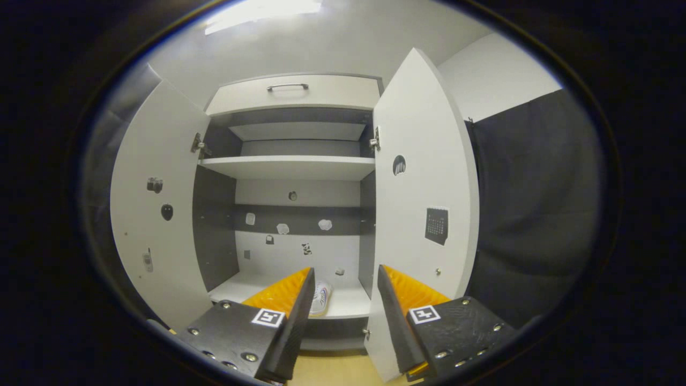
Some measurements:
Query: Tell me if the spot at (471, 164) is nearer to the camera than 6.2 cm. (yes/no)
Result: No.
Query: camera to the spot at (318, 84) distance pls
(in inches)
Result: About 14.7 in from the camera.
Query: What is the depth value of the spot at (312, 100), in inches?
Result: Roughly 14.4 in.
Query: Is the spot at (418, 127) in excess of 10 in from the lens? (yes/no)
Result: No.
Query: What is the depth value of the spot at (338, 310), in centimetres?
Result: 37.0 cm.
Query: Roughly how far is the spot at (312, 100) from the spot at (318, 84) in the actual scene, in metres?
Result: Just about 0.074 m.
